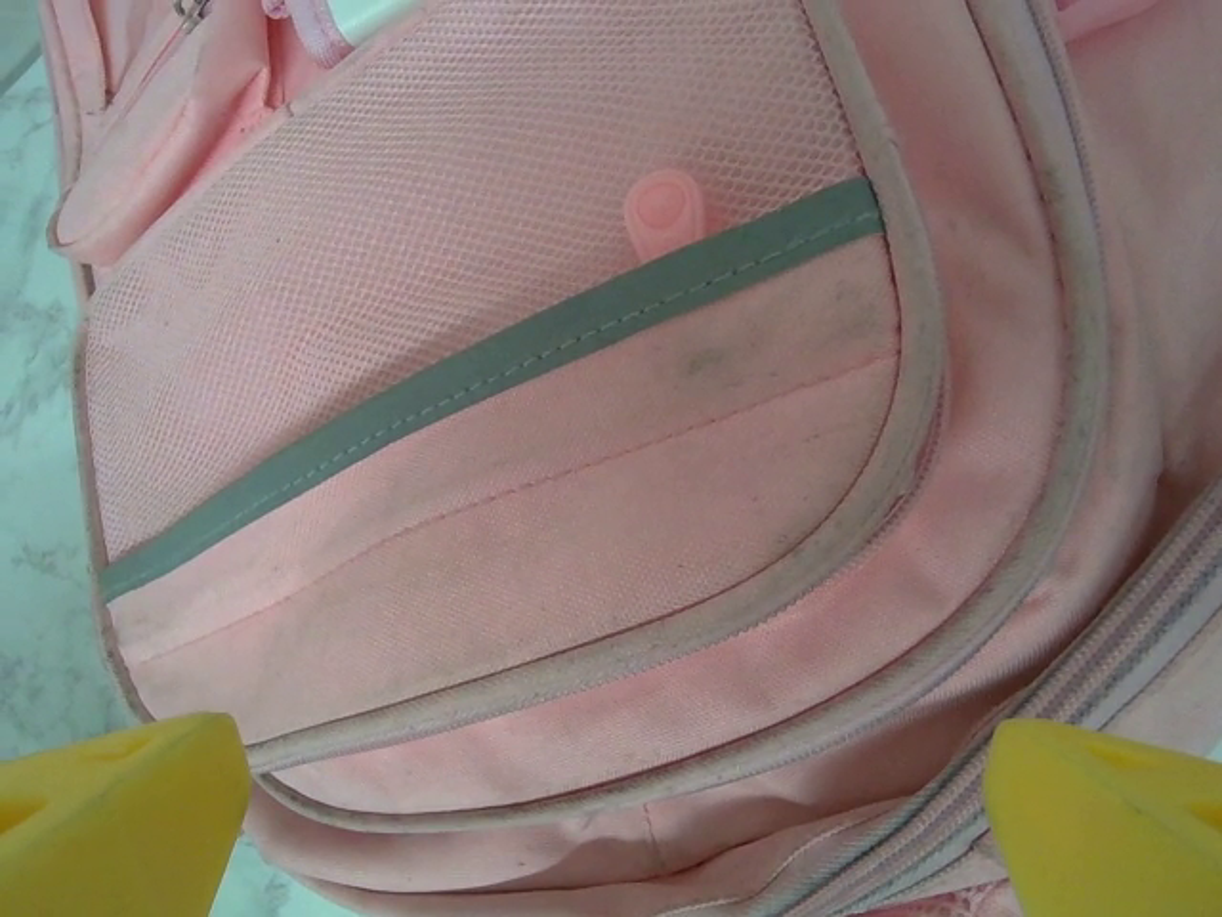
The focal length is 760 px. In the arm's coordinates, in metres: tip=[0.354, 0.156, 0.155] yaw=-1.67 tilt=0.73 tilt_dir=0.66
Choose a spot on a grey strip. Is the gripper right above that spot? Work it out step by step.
Grey strip: at (825, 220)
Where the gripper would land: (787, 661)
Offset right in the picture ≈ 0.018 m
Offset up in the picture ≈ 0.074 m
Picture right, in the arm's axes = (cos(yaw), sin(yaw)) = (cos(-1.67), sin(-1.67)) = (-0.099, -0.995)
Picture up, in the arm's axes = (-sin(yaw), cos(yaw)) = (0.995, -0.099)
Move = offset right · picture right + offset up · picture up = 0.018 · (-0.099, -0.995) + 0.074 · (0.995, -0.099) = (0.072, -0.025) m
Goal = tip + move = (0.354, 0.156) + (0.072, -0.025) = (0.426, 0.131) m
Length of the move = √(0.072² + (-0.025)²) = 0.076 m
Lined up (within 0.02 m)? 0.076 ≥ 0.02, so no
